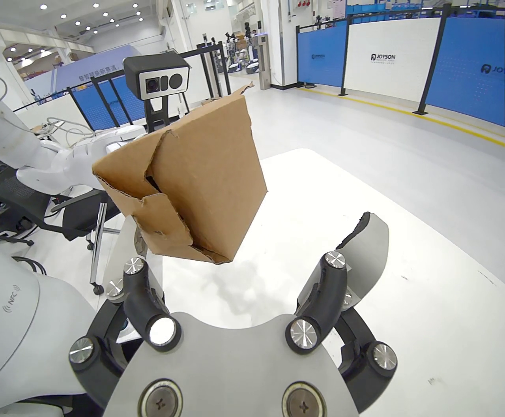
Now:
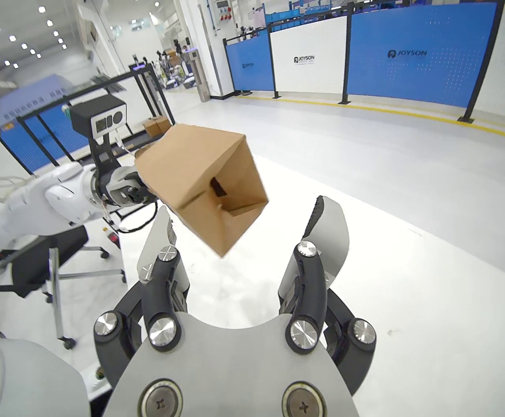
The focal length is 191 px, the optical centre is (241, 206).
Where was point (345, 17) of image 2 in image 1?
[437, 19]
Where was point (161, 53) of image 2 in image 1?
[230, 35]
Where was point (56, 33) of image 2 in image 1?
[135, 5]
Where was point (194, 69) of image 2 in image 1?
[260, 54]
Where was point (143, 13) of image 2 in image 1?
out of view
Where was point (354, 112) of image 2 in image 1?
[430, 126]
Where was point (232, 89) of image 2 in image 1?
[295, 80]
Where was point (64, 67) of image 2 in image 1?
[138, 39]
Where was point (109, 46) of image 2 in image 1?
[181, 23]
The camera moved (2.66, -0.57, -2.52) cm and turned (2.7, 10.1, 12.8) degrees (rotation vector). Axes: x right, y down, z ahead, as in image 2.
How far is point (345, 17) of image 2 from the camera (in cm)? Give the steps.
Match in image 1: (437, 19)
Lens distortion: too large to triangulate
Depth by eye ≈ 201.6 cm
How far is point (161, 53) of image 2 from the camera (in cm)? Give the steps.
Match in image 1: (230, 35)
Lens distortion: too large to triangulate
Depth by eye ≈ 455.8 cm
